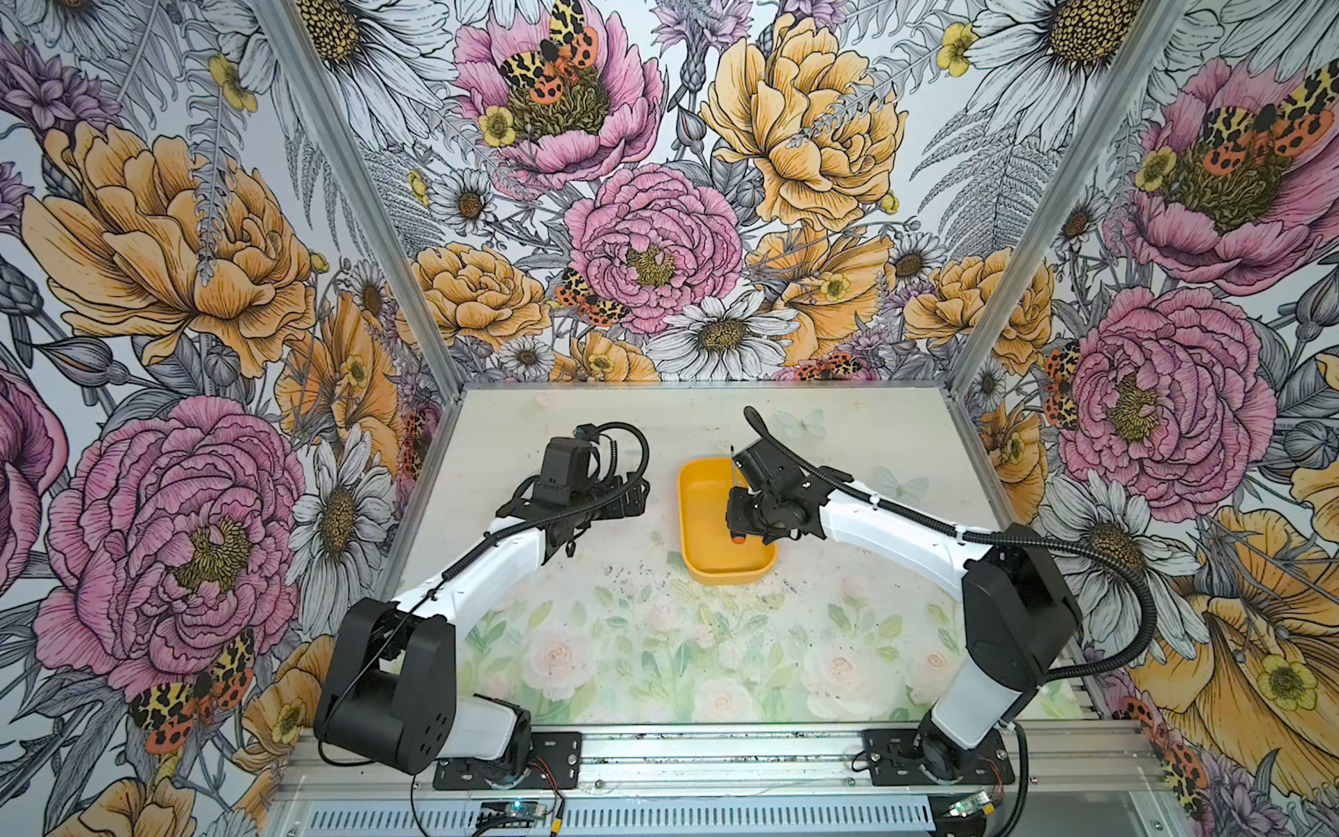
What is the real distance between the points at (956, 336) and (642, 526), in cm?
81.4
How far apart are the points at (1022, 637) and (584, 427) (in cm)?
60.3
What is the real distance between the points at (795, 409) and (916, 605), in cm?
48.6
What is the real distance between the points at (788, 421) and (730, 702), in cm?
59.3
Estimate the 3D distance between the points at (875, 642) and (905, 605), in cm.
9.1
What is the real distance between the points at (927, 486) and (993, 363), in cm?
33.1
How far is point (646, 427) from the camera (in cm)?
115.4
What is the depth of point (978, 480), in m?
1.09
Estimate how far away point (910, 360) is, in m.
1.24
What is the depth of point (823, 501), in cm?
61.7
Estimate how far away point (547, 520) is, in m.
0.63
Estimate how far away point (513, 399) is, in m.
1.24
